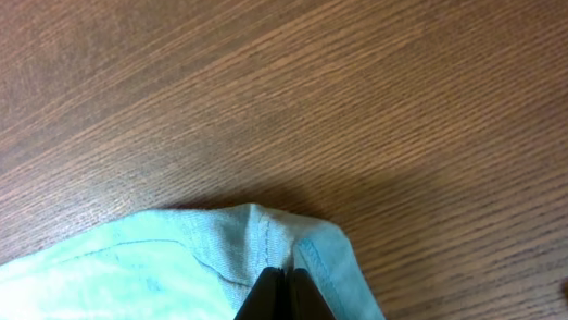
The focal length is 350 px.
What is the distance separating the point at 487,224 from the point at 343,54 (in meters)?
0.10

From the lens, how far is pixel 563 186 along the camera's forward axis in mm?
139

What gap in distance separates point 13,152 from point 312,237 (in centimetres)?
18.8

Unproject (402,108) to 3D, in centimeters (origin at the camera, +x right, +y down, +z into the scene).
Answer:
(5.2, -2.3, 15.6)

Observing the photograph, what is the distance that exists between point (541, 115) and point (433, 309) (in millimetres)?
91

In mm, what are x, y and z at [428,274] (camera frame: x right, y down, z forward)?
(61, 49, 149)

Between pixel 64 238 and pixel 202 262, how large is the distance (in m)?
0.09

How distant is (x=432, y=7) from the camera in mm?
155

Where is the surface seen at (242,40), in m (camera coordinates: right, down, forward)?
(-0.021, -0.060, 0.177)

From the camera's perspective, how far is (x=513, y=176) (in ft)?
0.47

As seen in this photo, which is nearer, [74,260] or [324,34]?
[324,34]

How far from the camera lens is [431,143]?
0.499 feet

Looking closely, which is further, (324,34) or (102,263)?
(102,263)

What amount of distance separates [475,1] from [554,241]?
104 millimetres

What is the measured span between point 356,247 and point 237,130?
7.9cm

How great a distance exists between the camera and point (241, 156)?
0.570ft

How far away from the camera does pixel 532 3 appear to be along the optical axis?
0.477 feet

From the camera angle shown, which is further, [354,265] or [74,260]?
[74,260]

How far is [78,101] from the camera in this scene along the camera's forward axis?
0.20 meters

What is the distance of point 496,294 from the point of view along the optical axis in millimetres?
143

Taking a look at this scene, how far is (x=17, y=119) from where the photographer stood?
21.1 cm
